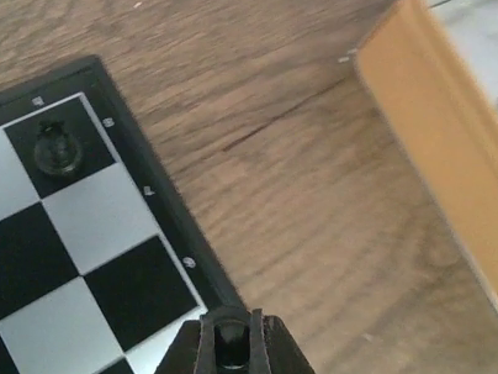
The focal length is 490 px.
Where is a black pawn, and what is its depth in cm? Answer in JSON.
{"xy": [57, 151], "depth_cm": 16.3}
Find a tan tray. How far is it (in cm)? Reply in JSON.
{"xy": [432, 73], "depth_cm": 20.2}
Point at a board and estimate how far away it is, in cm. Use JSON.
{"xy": [12, 301], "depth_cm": 16.5}
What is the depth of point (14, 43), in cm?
21.0
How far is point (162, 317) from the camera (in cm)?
17.5
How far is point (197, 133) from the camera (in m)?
0.216
